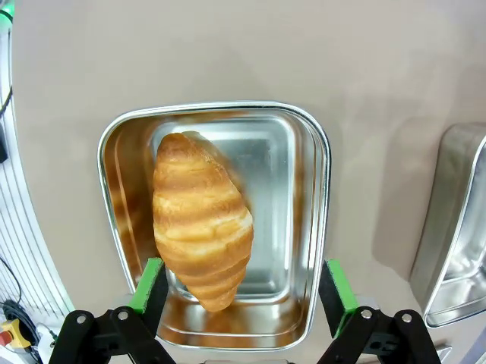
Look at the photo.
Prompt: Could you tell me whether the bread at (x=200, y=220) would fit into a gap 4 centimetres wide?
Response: nope

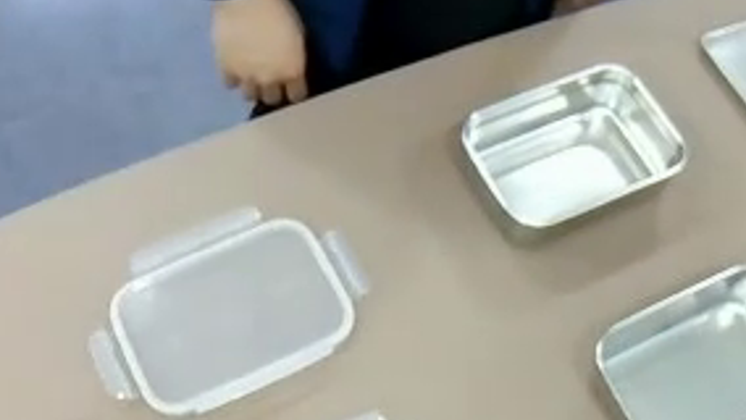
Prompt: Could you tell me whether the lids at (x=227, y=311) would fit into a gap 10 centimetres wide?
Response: nope

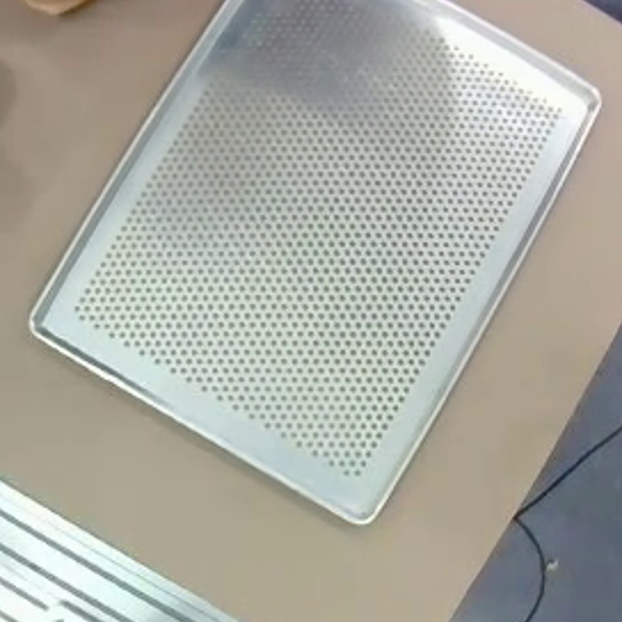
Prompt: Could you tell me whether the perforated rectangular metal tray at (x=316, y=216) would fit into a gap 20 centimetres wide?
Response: nope

